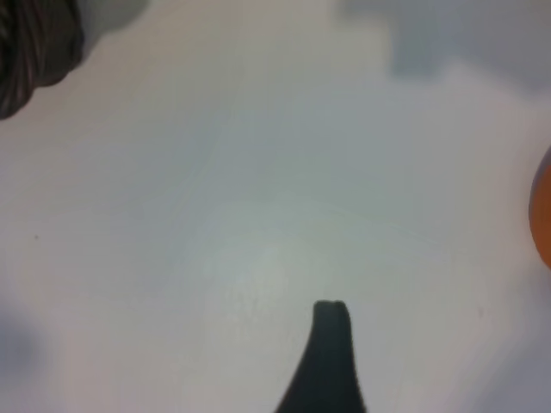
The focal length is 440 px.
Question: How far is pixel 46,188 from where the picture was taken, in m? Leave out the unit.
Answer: 0.312

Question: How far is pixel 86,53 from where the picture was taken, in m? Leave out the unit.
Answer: 0.302

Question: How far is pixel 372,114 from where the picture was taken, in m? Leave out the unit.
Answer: 0.281

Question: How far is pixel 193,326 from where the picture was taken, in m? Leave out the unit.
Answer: 0.305

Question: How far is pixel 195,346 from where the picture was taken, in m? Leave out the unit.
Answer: 0.306

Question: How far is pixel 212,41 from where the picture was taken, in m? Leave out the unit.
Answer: 0.291

